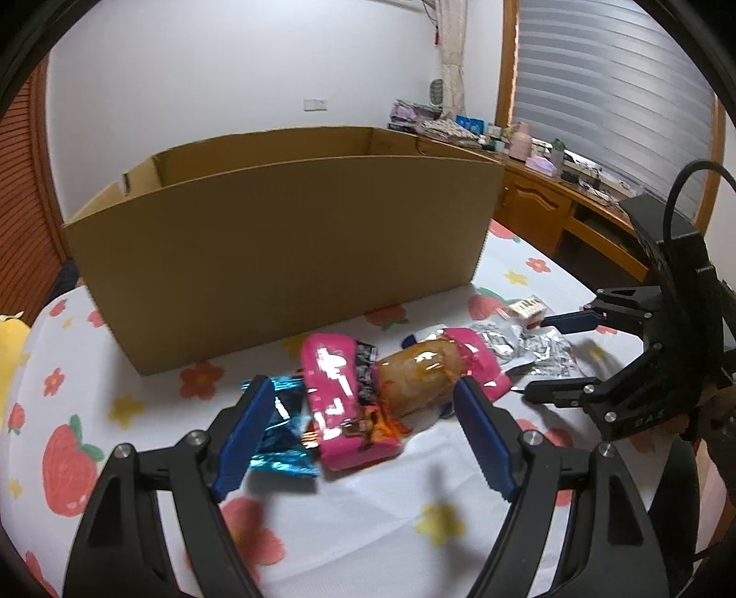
[request] Looking at this photo, what's the depth of the orange snack at (x=428, y=373) in metres? No need to be exact. Format: JSON
[reply] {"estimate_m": 0.13}
[request] What's the depth to the open cardboard box at (x=284, y=248) in metres? No need to be exact. Format: JSON
[reply] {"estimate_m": 0.15}
[request] Estimate the depth separation of the spot at pixel (x=433, y=162) relative to the blue foil candy at (x=280, y=433). [metres] No need to be exact. Format: JSON
[reply] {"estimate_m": 0.03}
[request] i need the depth for the pink packet at (x=340, y=400)
[metres] No need to be exact. Format: JSON
[reply] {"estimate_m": 0.13}
[request] How far from the camera would you say the spot at pixel (x=525, y=110) is in metres? No need to be exact. Format: JSON
[reply] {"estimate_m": 1.19}
[request] Quick one: depth of the spot at pixel (x=451, y=291) in metres? No need to be exact. Format: JSON
[reply] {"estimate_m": 0.24}
